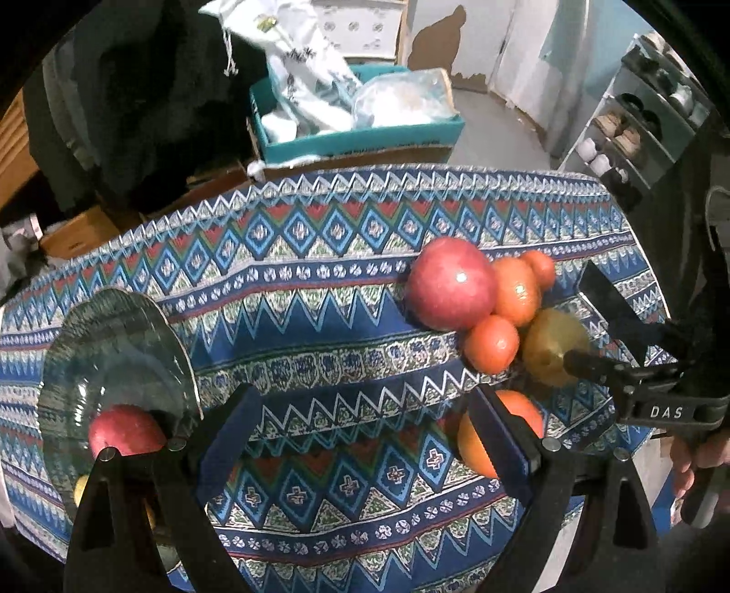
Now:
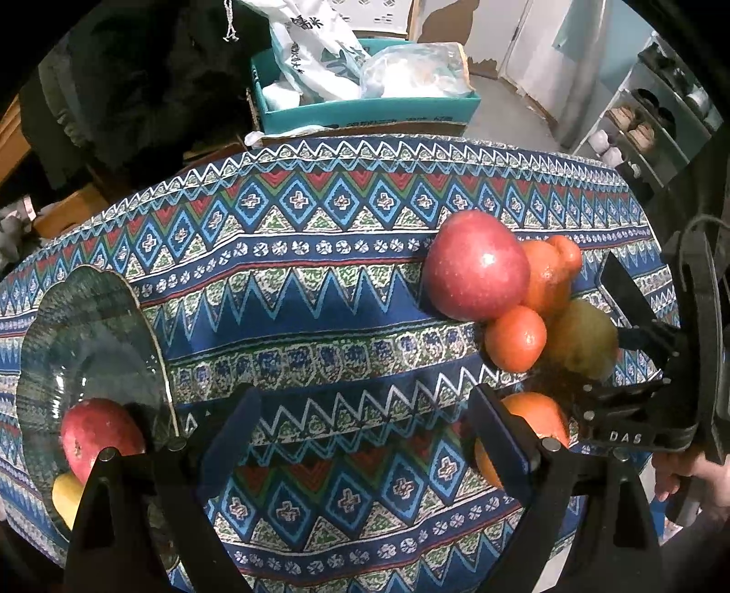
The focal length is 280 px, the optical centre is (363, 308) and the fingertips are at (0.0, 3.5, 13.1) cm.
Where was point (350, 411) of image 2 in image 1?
[348, 408]
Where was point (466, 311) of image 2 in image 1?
[443, 323]
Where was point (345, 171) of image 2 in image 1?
[339, 203]
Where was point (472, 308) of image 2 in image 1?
[447, 320]
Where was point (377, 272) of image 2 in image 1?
[369, 291]
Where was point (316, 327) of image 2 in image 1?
[318, 339]
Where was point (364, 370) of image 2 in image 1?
[359, 374]
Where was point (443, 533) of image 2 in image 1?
[434, 518]
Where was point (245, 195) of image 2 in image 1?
[253, 227]
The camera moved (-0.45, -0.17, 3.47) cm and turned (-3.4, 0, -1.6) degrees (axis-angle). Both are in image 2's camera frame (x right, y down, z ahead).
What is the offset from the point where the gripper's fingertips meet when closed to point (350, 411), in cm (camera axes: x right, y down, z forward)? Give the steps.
In image 1: (348, 408)
Lens distortion: small
With the camera's turn undone = (348, 408) rotated by (3.4, 0, 1.6) degrees = (346, 389)
Parallax in y = 389 - 411 = -22 px
Pixels from centre = 389 - 308 = 81 px
Depth = (focal length * move down - pixels from centre * move ahead) / parallax = (280 * (-0.17) - 81 * 3.47) / (-22) = (-47.6 - 281.07) / (-22) = -328.67 / (-22) = 14.9 cm
Right of the camera ~ -0.7 cm
Down from the camera ~ 5.8 cm
Offset = (right, down, depth) - fingertips = (-0.7, 5.8, 14.9) - (0.0, 3.5, 13.1) = (-0.7, 2.3, 1.8) cm
Would the fingertips close on that exact spot? no
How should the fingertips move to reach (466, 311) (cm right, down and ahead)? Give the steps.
In image 1: (443, 323)
Lens distortion: too large to triangulate
Depth by eye ~ 16.0 cm
Right of the camera ~ 6.2 cm
Down from the camera ~ 0.2 cm
Offset = (right, down, depth) - fingertips = (6.2, 0.2, 16.0) - (0.0, 3.5, 13.1) = (6.2, -3.3, 2.9) cm
Would the fingertips close on that exact spot? no
